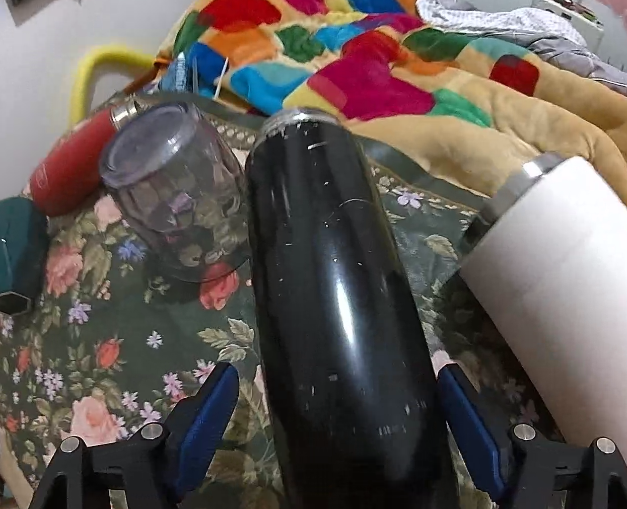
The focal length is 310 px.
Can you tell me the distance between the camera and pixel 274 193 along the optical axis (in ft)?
0.388

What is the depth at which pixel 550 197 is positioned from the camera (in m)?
0.081

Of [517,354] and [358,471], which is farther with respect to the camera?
[517,354]

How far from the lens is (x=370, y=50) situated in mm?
399

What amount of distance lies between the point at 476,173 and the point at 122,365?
1.207 feet

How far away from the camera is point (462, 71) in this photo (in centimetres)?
40.3

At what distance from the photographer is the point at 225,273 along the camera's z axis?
6.84 inches

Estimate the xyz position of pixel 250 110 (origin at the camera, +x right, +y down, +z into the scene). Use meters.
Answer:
(-0.095, -0.215, 0.421)

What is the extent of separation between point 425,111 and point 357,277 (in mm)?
371

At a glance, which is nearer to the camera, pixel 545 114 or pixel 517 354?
pixel 517 354

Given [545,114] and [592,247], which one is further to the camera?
[545,114]

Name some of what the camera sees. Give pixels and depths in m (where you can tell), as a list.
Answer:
- clear cup (173,193)
- white cup (591,304): 0.071 m
- black cup (339,319): 0.090 m
- floral cloth (108,349): 0.161 m

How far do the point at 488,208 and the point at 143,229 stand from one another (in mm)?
150

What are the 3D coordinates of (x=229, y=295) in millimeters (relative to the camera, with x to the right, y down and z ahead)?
(-46, 22, 166)

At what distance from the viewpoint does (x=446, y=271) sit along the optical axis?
0.156m

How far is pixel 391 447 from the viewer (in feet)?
0.236

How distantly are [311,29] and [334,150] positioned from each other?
1.929 ft

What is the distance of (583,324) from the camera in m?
0.073
